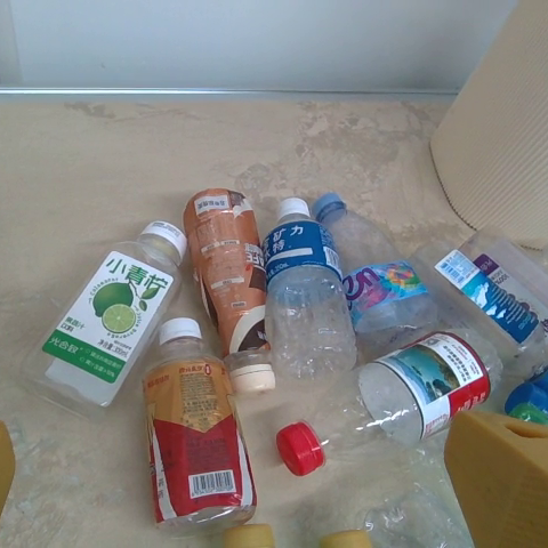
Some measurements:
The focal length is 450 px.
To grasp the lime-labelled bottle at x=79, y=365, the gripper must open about 2.4 inches.
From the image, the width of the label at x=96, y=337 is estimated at 2.0 inches.
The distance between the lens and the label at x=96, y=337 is 11.6 inches.
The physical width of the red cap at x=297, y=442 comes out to 1.1 inches.
